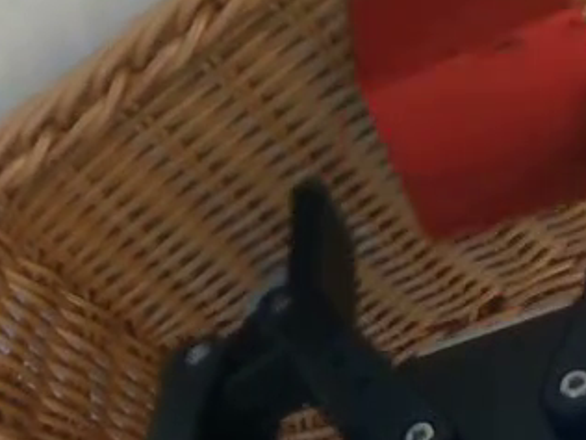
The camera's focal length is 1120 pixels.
The camera is separated from the wicker basket at pixel (41,310) by 13.6in.
The camera depth at the point at (538,12) is 8.6in.
Seen from the camera, the red block at pixel (477,69) lies at a depth of 8.7in.
The straight-line distance between the red block at pixel (477,69) and the point at (538,12) is 0.6in.
